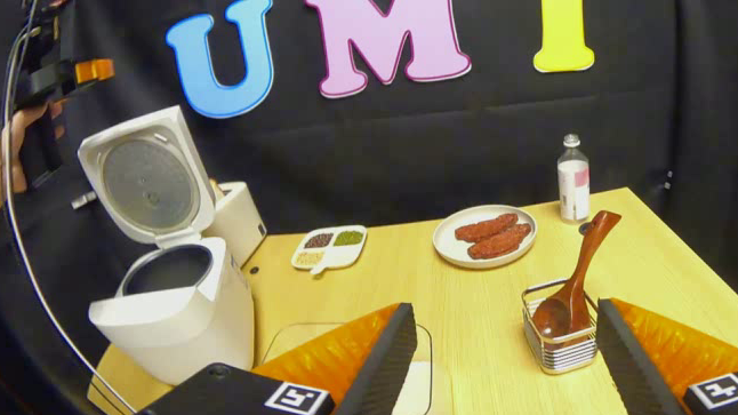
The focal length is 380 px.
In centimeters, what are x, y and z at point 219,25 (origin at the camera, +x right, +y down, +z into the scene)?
(-42.8, -47.1, 77.4)

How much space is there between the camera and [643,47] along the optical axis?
0.606 meters

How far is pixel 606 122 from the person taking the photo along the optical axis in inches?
28.59

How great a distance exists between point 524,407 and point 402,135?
68.5 centimetres

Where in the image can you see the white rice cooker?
(170, 297)

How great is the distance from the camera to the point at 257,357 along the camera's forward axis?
54.5cm

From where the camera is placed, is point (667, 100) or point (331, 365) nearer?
point (331, 365)

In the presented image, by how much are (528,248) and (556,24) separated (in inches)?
22.28

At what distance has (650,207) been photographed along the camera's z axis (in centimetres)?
81.9

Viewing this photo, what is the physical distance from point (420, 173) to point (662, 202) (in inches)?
28.11

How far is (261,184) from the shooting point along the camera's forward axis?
97.3 cm

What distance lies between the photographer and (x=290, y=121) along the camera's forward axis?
2.861 ft

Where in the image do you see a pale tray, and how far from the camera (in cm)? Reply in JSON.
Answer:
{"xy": [422, 400], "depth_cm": 39.4}

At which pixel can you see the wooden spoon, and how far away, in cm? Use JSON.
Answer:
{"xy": [572, 290], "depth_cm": 36.6}

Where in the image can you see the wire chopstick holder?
(566, 345)

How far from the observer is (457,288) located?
584 mm

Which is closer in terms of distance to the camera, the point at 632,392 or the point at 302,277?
the point at 632,392

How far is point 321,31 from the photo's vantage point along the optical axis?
74.9 centimetres

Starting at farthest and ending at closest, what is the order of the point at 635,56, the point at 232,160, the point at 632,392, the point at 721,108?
1. the point at 232,160
2. the point at 635,56
3. the point at 721,108
4. the point at 632,392

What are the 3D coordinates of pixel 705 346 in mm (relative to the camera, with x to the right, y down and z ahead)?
(94, 58, 70)

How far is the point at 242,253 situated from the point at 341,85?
0.499 m
